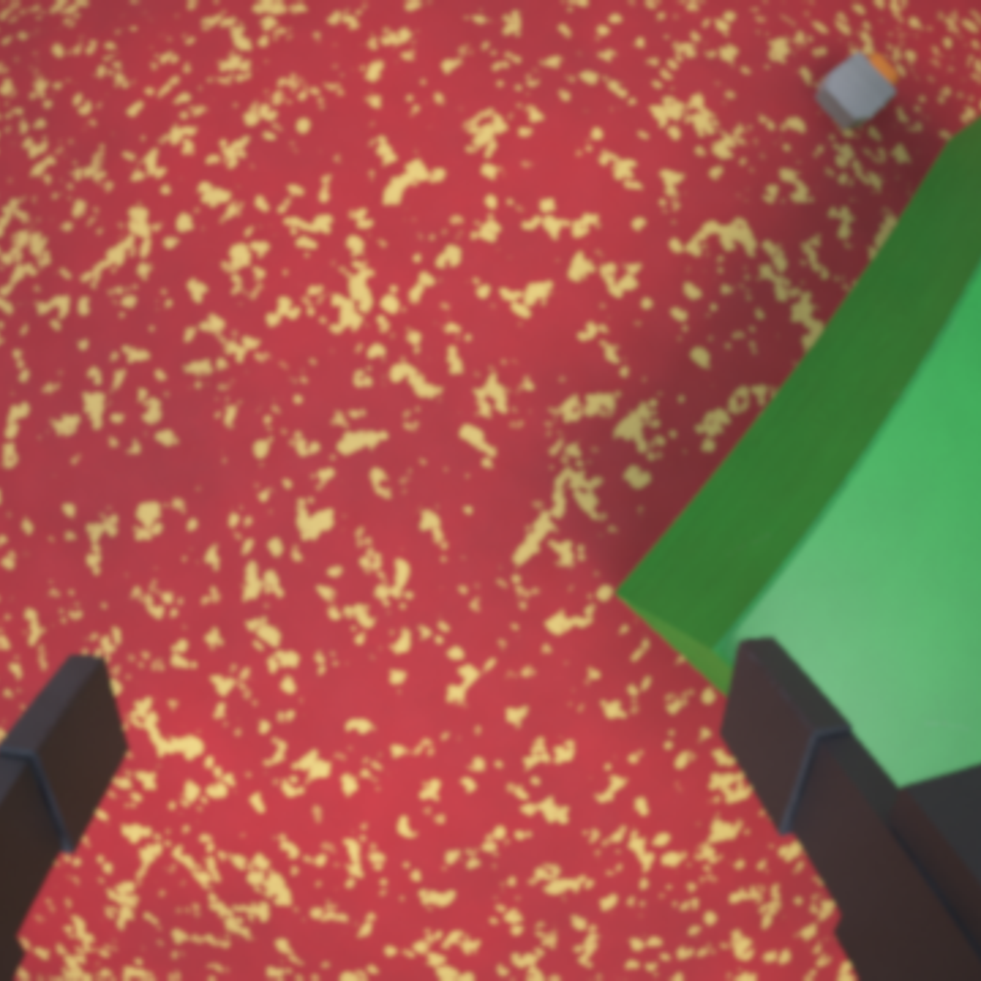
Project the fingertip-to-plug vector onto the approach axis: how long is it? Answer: About 0.108 metres.
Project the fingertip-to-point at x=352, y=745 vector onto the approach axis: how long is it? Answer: About 0.067 metres.
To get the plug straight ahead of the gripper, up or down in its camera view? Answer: Up.
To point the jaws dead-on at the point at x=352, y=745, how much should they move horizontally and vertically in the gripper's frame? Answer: 0.018 metres left, 0.059 metres down.
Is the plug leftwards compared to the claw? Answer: No.
